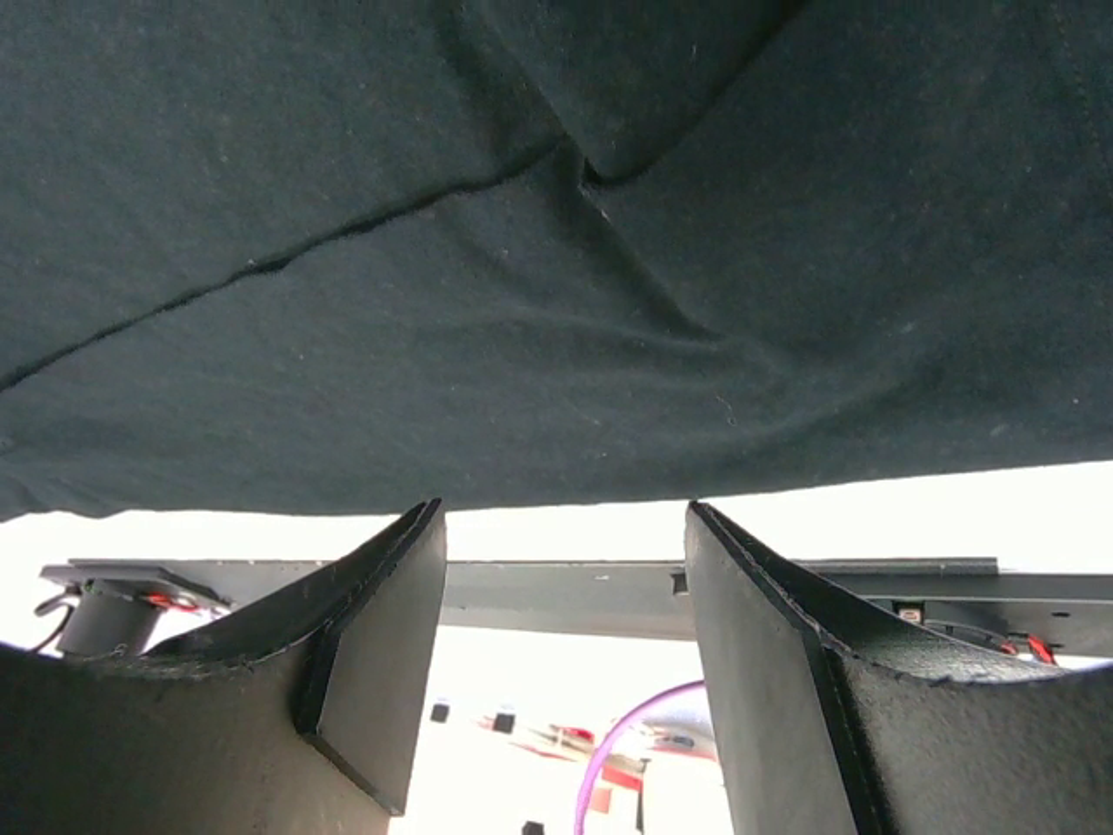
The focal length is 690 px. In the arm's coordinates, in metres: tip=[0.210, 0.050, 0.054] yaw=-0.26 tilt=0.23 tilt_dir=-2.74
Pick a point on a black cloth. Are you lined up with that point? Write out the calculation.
Black cloth: pixel (524, 261)
Where the gripper would land: (597, 351)
Offset right in the image ≈ -0.017 m
Offset up in the image ≈ 0.029 m
Image right, in the arm's axes = (cos(yaw), sin(yaw)) = (cos(-0.26), sin(-0.26)) = (0.966, -0.257)
Image up, in the arm's axes = (-sin(yaw), cos(yaw)) = (0.257, 0.966)
Move = offset right × image right + offset up × image up = -0.017 × (0.966, -0.257) + 0.029 × (0.257, 0.966) = (-0.009, 0.032) m
Goal = tip + move = (0.210, 0.050) + (-0.009, 0.032) = (0.201, 0.082) m
Length of the move = √((-0.009)² + 0.032²) = 0.033 m
Lined up (within 0.02 m)? 0.033 ≥ 0.02, so no
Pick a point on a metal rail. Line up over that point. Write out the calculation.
Metal rail: pixel (524, 594)
Where the gripper would land: (597, 351)
Offset right in the image ≈ -0.037 m
Offset up in the image ≈ -0.244 m
Image right, in the arm's axes = (cos(yaw), sin(yaw)) = (cos(-0.26), sin(-0.26)) = (0.966, -0.257)
Image up, in the arm's axes = (-sin(yaw), cos(yaw)) = (0.257, 0.966)
Move = offset right × image right + offset up × image up = -0.037 × (0.966, -0.257) + (-0.244) × (0.257, 0.966) = (-0.098, -0.226) m
Goal = tip + move = (0.210, 0.050) + (-0.098, -0.226) = (0.112, -0.176) m
Length of the move = √((-0.098)² + (-0.226)²) = 0.246 m
Already lined up (within 0.02 m)? 0.246 ≥ 0.02, so no
